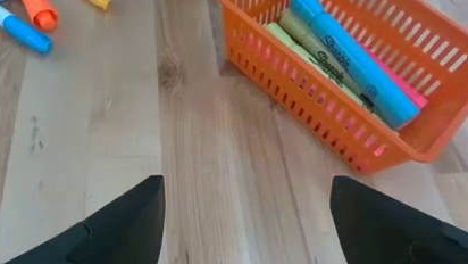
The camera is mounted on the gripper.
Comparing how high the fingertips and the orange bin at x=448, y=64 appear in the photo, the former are lower.
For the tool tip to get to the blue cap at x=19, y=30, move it 14.0 centimeters left, 2.9 centimeters up and 15.3 centimeters forward.
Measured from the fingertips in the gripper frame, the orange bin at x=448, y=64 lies 14.6 centimeters right, 0.7 centimeters up and 14.9 centimeters forward.
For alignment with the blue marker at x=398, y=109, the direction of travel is right.
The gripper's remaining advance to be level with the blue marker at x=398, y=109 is 11.6 centimeters.
